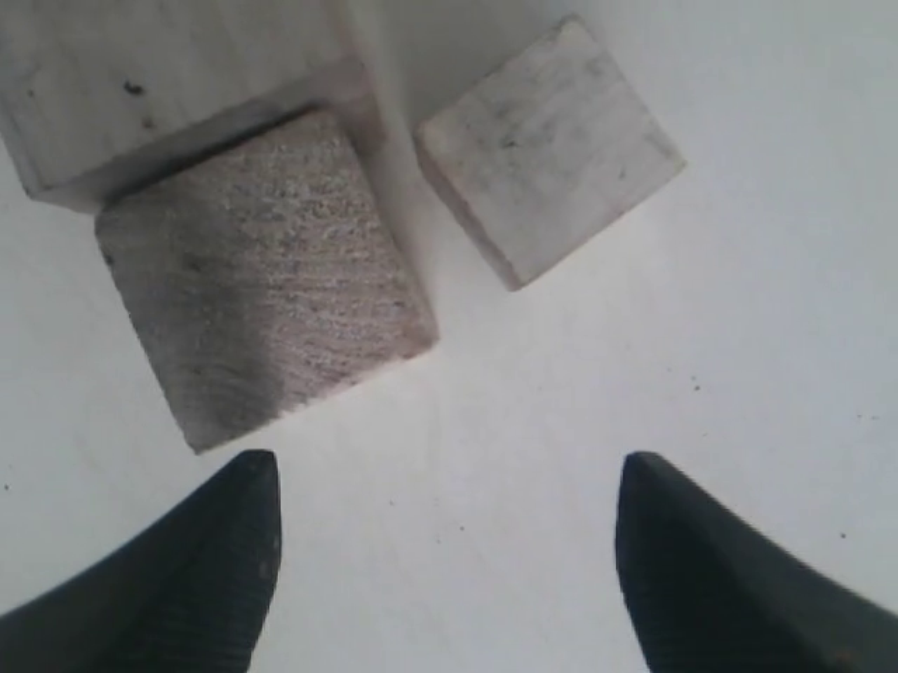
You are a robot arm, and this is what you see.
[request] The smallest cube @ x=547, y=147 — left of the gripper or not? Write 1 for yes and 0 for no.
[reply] 0
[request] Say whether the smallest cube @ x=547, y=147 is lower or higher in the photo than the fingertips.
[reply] Higher.
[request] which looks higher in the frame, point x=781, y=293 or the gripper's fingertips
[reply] Point x=781, y=293.
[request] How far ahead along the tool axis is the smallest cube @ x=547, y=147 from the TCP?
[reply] 29 millimetres forward.
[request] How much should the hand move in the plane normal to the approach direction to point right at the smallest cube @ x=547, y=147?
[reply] 20 millimetres right, 55 millimetres up.
